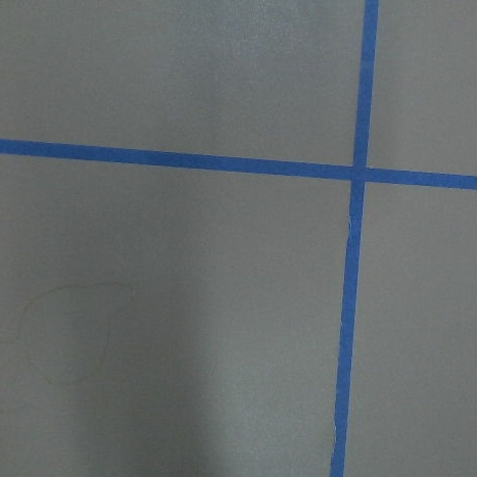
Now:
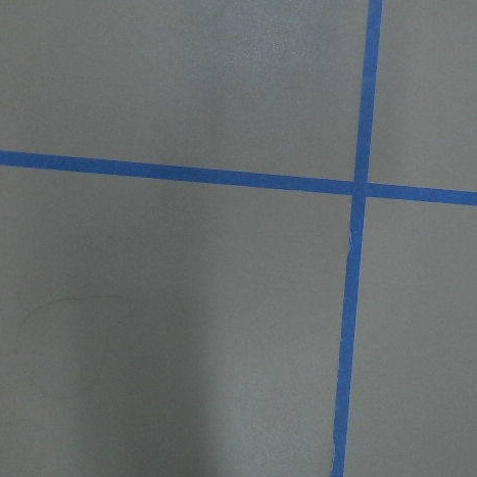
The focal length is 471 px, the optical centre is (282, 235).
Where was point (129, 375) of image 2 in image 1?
[131, 361]
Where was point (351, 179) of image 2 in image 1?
[351, 164]
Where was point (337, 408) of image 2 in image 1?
[338, 391]
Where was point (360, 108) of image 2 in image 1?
[358, 93]
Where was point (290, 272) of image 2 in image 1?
[290, 257]
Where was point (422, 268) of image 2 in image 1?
[421, 252]
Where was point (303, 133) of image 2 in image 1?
[302, 118]
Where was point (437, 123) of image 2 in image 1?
[436, 107]
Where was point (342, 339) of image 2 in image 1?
[342, 323]
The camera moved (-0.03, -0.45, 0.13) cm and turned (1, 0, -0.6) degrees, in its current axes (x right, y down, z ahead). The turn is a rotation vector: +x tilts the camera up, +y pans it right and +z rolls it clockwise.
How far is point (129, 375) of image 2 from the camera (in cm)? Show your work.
Match in image 1: (131, 361)
Lens distortion: small
With the camera's turn undone = (131, 361) rotated by (-1, 0, 0.6) degrees = (129, 368)
Disparity in y = 368 - 375 = -7 px, too small to triangulate
Depth ≈ 33.3 cm
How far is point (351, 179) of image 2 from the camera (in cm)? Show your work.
Match in image 1: (351, 164)
Lens distortion: small
With the camera's turn undone = (351, 164) rotated by (-1, 0, 0.6) degrees = (352, 173)
Disparity in y = 173 - 179 = -6 px, too small to triangulate
Depth ≈ 34.4 cm
